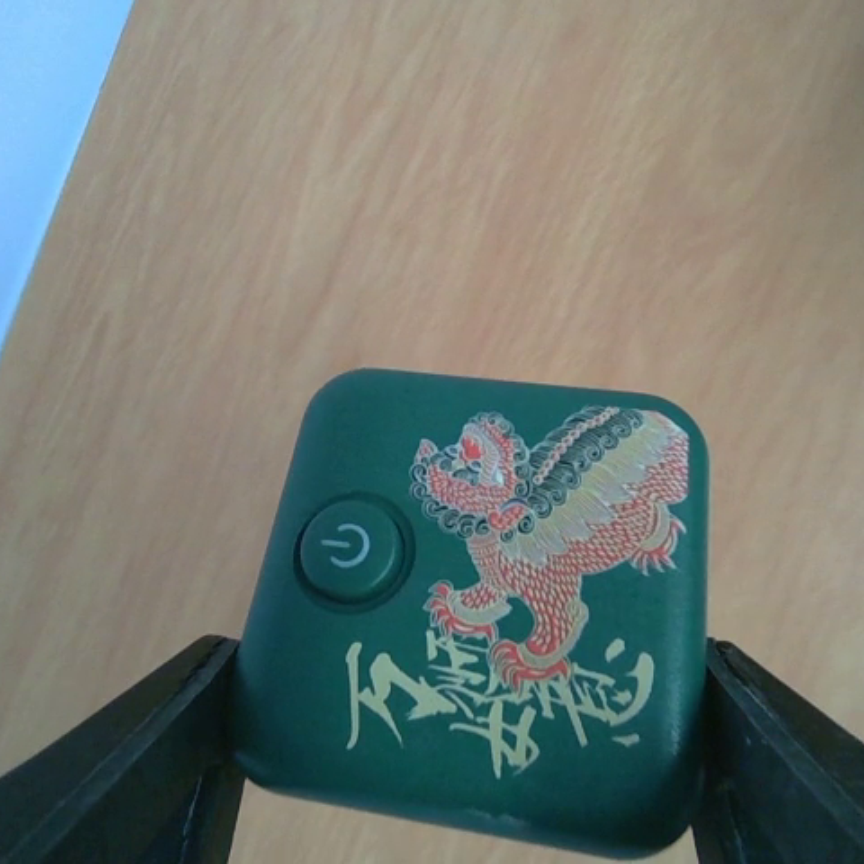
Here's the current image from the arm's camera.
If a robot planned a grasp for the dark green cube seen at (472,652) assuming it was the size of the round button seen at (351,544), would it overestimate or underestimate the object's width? Underestimate
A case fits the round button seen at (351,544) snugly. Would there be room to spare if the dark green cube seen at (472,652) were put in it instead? No
